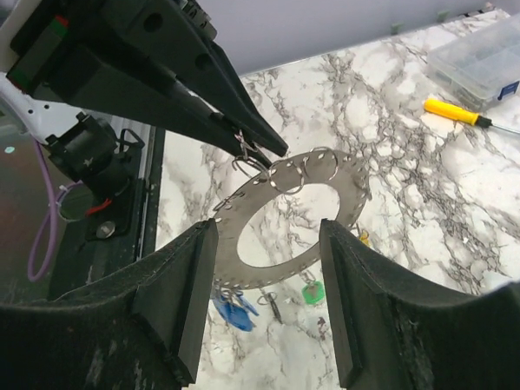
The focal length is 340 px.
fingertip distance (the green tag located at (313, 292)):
276 mm
